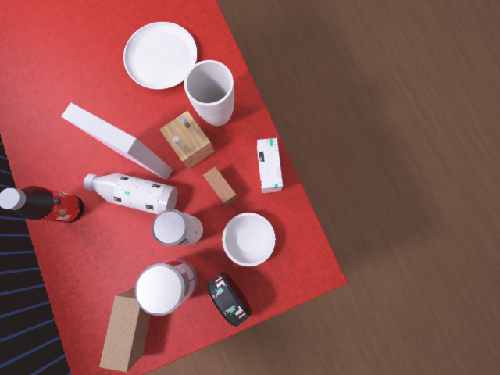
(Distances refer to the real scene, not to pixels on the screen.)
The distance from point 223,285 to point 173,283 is 7.9 cm.
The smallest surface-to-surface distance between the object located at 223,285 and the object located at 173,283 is 2.4 cm.
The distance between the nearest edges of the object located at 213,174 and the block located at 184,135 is 3.6 cm.
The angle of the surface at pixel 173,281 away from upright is 90°.
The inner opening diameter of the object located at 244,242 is 8.3 cm.
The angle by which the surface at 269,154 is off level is 0°.
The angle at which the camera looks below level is 80°.
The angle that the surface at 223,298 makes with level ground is 13°.
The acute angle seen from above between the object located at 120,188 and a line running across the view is 14°.
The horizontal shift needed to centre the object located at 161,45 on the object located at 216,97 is 16.8 cm.
